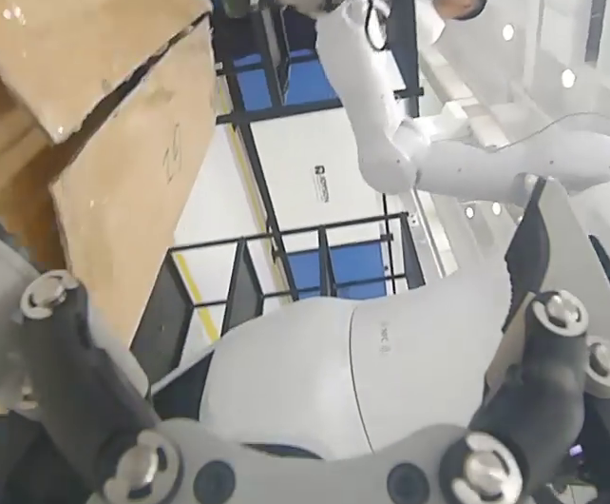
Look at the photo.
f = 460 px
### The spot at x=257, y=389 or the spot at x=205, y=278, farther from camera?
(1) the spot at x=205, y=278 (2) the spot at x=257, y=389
(1) the spot at x=205, y=278

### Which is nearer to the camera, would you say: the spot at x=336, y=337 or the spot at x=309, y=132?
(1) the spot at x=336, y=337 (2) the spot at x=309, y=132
(1) the spot at x=336, y=337

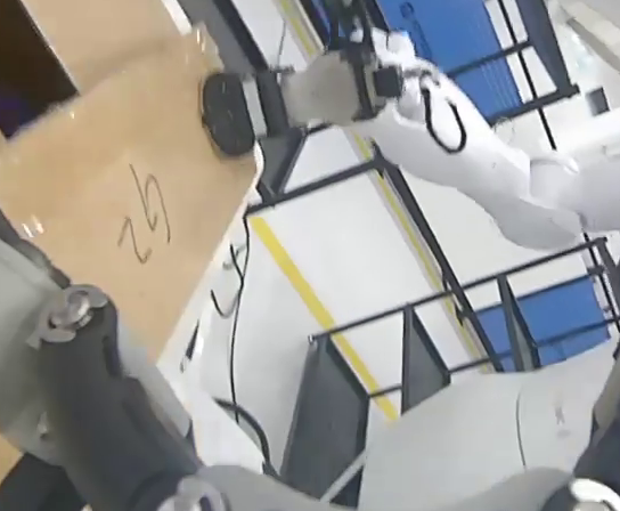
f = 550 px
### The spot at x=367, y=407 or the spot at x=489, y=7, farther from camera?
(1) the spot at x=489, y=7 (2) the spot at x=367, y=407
(1) the spot at x=489, y=7

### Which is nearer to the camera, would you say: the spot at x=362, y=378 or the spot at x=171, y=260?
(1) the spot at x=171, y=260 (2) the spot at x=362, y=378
(1) the spot at x=171, y=260

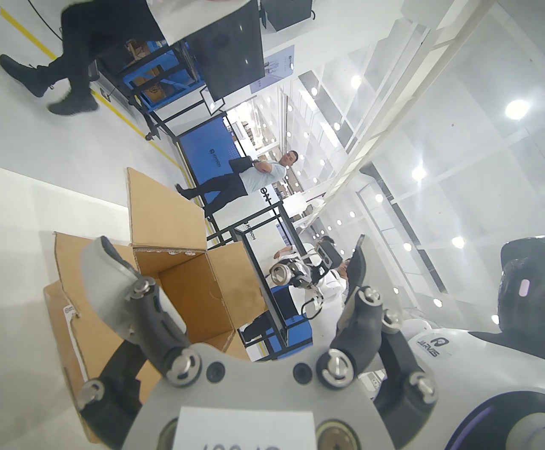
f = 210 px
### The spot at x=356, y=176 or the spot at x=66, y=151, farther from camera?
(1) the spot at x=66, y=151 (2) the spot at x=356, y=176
(2) the spot at x=356, y=176

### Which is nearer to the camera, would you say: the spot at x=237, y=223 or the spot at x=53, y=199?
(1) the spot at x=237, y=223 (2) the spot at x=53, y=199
(2) the spot at x=53, y=199

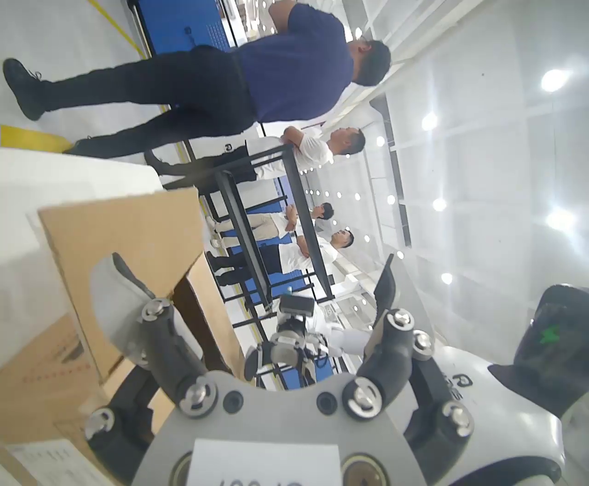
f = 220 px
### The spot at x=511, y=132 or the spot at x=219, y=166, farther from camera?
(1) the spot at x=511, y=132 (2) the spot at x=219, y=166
(1) the spot at x=511, y=132

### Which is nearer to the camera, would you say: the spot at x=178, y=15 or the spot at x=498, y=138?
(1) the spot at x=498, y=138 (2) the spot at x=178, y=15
(2) the spot at x=178, y=15

